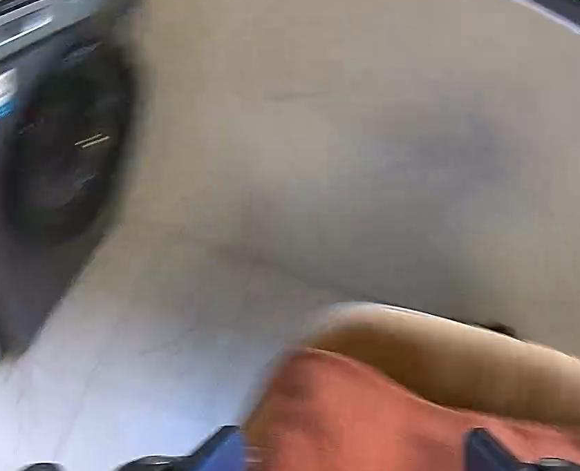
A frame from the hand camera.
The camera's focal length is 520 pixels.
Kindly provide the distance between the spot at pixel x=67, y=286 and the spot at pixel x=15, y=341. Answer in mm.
239

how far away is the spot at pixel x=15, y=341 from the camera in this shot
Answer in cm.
105.4

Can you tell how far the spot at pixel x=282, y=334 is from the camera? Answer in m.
1.378

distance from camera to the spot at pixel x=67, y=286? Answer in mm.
1265

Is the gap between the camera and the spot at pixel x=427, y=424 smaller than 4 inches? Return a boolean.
False

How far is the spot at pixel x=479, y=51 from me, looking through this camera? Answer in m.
1.159

